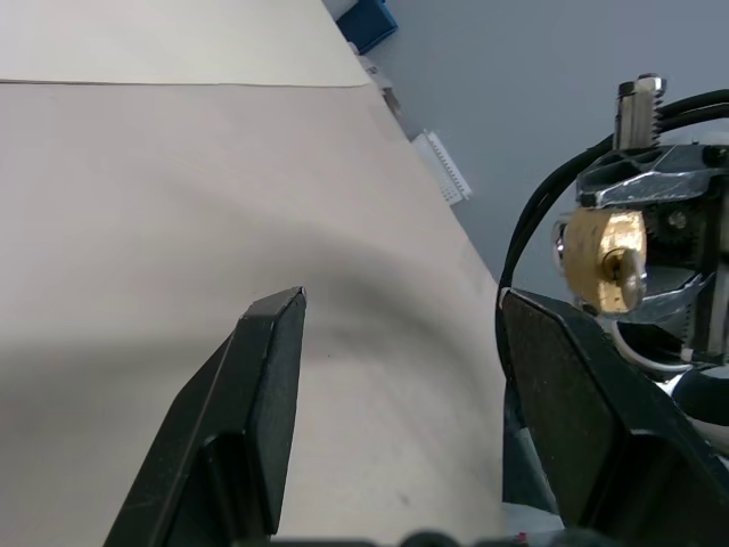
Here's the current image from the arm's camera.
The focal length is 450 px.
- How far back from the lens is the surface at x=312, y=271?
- 28.2 cm
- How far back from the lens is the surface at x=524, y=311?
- 9.3 cm
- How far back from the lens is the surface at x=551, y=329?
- 8.0 cm
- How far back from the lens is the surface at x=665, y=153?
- 12.9 cm
